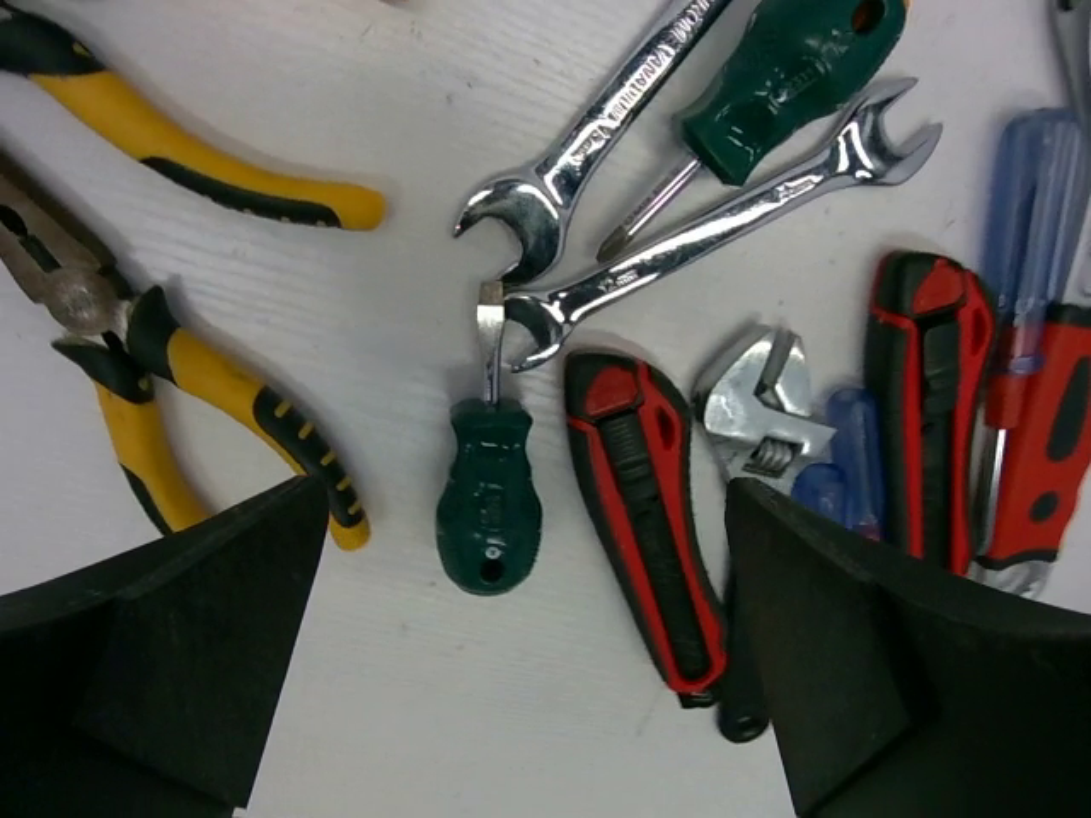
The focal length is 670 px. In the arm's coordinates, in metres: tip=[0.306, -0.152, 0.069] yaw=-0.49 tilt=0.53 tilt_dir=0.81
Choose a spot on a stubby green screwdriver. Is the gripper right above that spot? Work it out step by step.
Stubby green screwdriver: at (805, 58)
Going straight down, the gripper lands at: (504, 415)
Offset right in the image: about 0.075 m
Offset up in the image: about 0.092 m
Image right, in the arm's axes = (cos(yaw), sin(yaw)) = (cos(-0.49), sin(-0.49)) = (0.882, -0.471)
Image up, in the arm's axes = (-sin(yaw), cos(yaw)) = (0.471, 0.882)
Move = offset right * image right + offset up * image up = 0.075 * (0.882, -0.471) + 0.092 * (0.471, 0.882) = (0.109, 0.046) m
New position = tip + move = (0.306, -0.152) + (0.109, 0.046) = (0.415, -0.106) m
Distance to move = sqrt(0.109^2 + 0.046^2) = 0.118 m
Lined up (within 0.02 m)? 0.118 >= 0.02, so no
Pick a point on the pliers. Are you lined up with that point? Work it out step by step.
Pliers: at (126, 339)
Going straight down, the gripper lands at: (504, 415)
Offset right in the image: about -0.100 m
Offset up in the image: about 0.026 m
Image right, in the arm's axes = (cos(yaw), sin(yaw)) = (cos(-0.49), sin(-0.49)) = (0.882, -0.471)
Image up, in the arm's axes = (-sin(yaw), cos(yaw)) = (0.471, 0.882)
Move = offset right * image right + offset up * image up = -0.100 * (0.882, -0.471) + 0.026 * (0.471, 0.882) = (-0.076, 0.070) m
New position = tip + move = (0.306, -0.152) + (-0.076, 0.070) = (0.230, -0.082) m
Distance to move = sqrt((-0.076)^2 + 0.070^2) = 0.103 m
Lined up (within 0.02 m)? 0.103 >= 0.02, so no
